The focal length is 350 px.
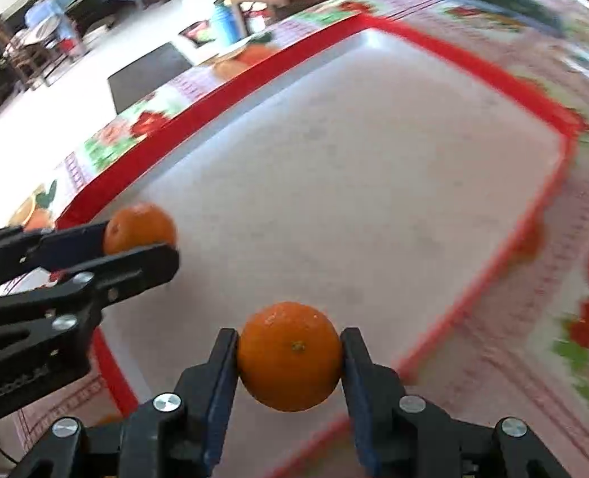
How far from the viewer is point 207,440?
0.07m

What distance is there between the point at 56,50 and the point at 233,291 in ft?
12.50

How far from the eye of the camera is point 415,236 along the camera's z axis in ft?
0.56

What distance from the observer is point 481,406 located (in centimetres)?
12.6

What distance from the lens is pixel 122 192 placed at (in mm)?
219

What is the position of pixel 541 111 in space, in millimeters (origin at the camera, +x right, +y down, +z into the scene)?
(165, -87, 178)

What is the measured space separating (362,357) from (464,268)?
9.1 centimetres

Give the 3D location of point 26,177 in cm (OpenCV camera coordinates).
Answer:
(-165.2, -40.5, 165.7)

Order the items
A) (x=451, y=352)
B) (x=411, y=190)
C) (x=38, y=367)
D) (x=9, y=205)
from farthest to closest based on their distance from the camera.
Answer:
(x=9, y=205) > (x=411, y=190) > (x=451, y=352) > (x=38, y=367)

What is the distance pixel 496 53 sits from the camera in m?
0.25

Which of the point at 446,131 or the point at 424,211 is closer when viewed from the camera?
the point at 424,211

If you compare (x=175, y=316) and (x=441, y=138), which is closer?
(x=175, y=316)

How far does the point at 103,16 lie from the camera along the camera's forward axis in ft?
9.42

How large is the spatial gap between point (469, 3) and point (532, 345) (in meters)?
0.38

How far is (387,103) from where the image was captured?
22.5 cm

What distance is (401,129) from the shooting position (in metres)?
0.21

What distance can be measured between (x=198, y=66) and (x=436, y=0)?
0.925 ft

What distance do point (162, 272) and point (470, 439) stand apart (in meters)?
0.13

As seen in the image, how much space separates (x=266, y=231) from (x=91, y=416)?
0.15 meters

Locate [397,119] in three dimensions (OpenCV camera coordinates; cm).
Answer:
(6.9, -8.0, 21.5)

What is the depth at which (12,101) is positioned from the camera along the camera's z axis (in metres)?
2.58

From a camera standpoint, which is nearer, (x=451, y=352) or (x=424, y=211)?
(x=451, y=352)

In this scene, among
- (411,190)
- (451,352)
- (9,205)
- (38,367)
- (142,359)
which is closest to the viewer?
(38,367)
